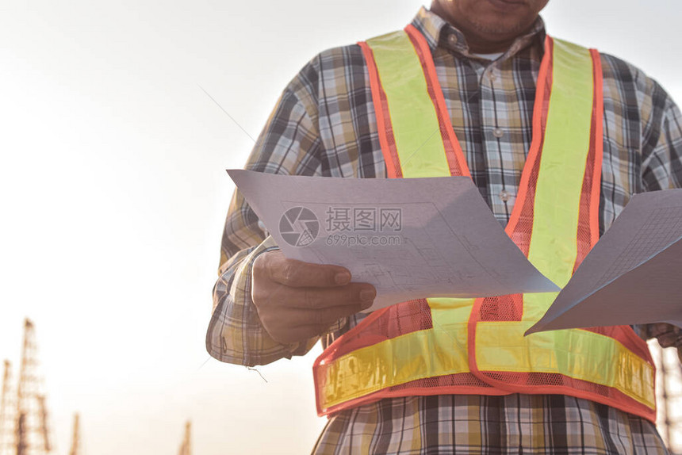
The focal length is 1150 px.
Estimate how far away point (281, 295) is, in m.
1.28
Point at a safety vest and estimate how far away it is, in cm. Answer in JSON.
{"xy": [532, 225], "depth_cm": 144.5}
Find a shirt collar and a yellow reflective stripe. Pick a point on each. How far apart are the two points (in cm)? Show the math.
Shirt collar: pixel (457, 38), depth ~ 164.8 cm
Yellow reflective stripe: pixel (561, 166), depth ~ 151.1 cm
Offset in the image plane ~ 22.5 cm
Depth offset = 164.8 - 151.1 = 13.7 cm
Distance = sqrt(offset in the image plane**2 + depth offset**2) = sqrt(22.5**2 + 13.7**2) = 26.3 cm
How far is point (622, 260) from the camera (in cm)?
121.7
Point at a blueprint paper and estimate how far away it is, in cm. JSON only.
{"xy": [394, 234], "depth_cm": 118.9}
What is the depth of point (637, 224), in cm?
120.9
